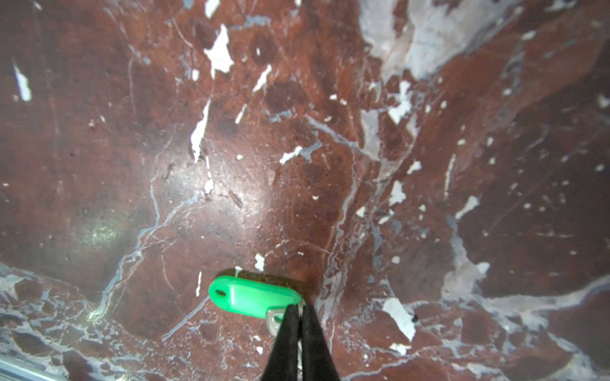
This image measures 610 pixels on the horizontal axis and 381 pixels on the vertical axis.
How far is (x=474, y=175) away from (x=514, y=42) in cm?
4.1

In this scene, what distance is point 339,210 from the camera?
0.297ft

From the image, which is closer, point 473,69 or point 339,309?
point 473,69

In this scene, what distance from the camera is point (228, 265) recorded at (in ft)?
0.344

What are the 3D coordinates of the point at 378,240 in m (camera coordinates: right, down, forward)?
(0.035, 0.020, 0.093)

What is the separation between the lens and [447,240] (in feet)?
0.297

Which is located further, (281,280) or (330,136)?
(281,280)

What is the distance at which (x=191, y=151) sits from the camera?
0.088 m

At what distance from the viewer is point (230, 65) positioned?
7.7 centimetres

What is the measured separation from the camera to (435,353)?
111 mm

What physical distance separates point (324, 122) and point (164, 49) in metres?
0.062

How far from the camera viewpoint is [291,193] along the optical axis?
0.295 feet

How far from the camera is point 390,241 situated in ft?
0.305

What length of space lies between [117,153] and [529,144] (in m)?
0.160

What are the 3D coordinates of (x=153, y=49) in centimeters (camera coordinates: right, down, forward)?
(-5.2, -4.8, 7.7)

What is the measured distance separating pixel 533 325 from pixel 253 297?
0.132m

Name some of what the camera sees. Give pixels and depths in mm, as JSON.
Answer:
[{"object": "red marble tabletop", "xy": [297, 148], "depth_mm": 84}, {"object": "green key tag", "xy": [254, 296], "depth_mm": 104}]
